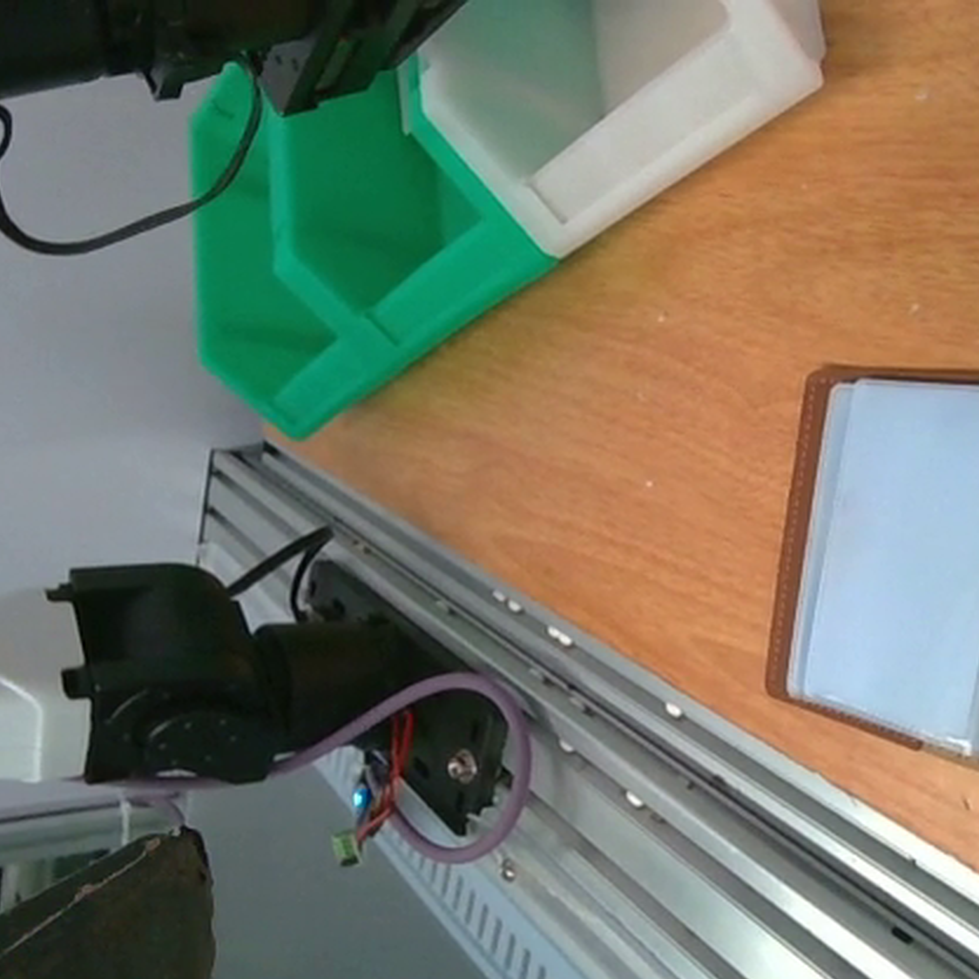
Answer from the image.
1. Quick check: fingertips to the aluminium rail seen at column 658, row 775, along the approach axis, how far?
around 7.9 inches
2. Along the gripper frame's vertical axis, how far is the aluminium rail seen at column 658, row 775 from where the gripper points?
down by 5.9 inches
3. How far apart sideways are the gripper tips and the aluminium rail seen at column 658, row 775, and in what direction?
right by 0.4 inches
